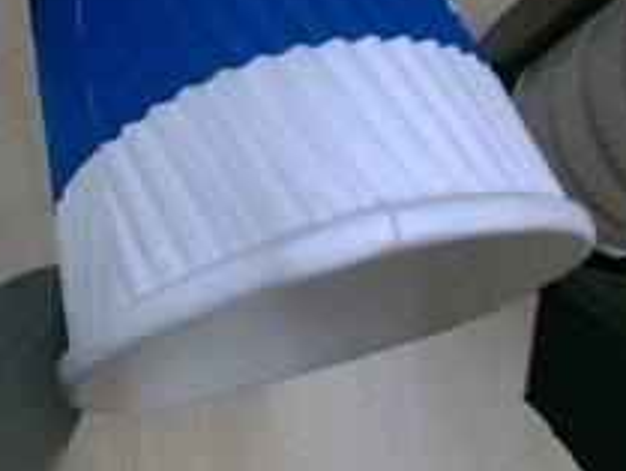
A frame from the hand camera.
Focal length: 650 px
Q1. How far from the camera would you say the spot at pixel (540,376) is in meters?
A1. 0.098 m.

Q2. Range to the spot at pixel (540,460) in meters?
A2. 0.197 m.

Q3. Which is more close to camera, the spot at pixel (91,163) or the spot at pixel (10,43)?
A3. The spot at pixel (91,163).

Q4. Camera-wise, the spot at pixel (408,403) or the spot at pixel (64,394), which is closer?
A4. The spot at pixel (64,394).

